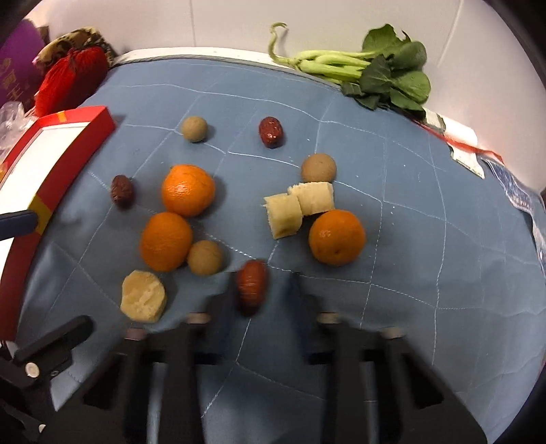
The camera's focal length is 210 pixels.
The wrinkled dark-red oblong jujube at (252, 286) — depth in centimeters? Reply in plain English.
By my estimate, the wrinkled dark-red oblong jujube at (252, 286) is 10.5 centimetres from the camera.

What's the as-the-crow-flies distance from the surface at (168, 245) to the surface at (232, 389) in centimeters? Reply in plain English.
Measured point to point, the surface at (168, 245) and the surface at (232, 389) are 8.6 centimetres apart.

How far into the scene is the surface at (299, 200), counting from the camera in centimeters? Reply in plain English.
Along the camera's viewing axis, the surface at (299, 200) is 12.2 centimetres out.

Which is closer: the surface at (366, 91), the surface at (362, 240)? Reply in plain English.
Of the surface at (366, 91) and the surface at (362, 240), the camera is closer to the surface at (362, 240).

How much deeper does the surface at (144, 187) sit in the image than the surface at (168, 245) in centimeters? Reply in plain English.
Behind the surface at (168, 245), at a greater camera distance, sits the surface at (144, 187), by 3.6 centimetres.

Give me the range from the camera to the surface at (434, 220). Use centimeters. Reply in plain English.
The image puts the surface at (434, 220) at a depth of 13.2 centimetres.

